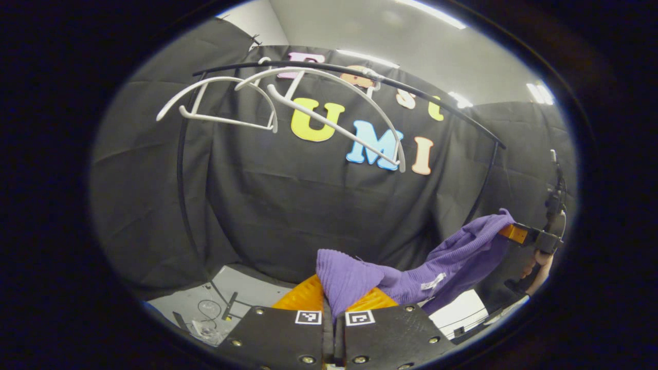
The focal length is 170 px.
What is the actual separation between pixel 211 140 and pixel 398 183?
4.301ft

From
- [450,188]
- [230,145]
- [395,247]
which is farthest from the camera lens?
[395,247]

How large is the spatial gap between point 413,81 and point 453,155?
32.77 inches

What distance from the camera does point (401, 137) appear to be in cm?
107.6

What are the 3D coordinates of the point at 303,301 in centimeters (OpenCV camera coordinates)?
(-1.6, 8.4, 8.1)

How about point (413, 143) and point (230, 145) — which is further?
point (413, 143)

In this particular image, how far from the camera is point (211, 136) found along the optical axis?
81.0 centimetres

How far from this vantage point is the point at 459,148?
40.77 inches

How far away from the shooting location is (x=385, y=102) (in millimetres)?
1036

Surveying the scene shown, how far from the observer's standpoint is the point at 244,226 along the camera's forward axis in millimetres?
991

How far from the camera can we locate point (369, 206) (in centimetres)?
106.0

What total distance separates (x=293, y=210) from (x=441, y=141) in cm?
138.2

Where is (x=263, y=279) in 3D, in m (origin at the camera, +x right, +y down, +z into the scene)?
(-0.545, 0.875, 1.088)

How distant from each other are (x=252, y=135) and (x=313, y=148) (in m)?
0.392

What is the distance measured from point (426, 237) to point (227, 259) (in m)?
1.640

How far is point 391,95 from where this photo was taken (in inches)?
40.73

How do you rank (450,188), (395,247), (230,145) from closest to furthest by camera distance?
(230,145) → (450,188) → (395,247)

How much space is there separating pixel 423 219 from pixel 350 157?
0.799 m

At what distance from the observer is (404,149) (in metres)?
1.079

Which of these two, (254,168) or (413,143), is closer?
(254,168)

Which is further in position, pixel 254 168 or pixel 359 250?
pixel 359 250

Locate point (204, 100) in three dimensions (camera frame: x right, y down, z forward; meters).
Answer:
(-0.781, -0.617, 0.659)

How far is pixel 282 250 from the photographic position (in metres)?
1.035
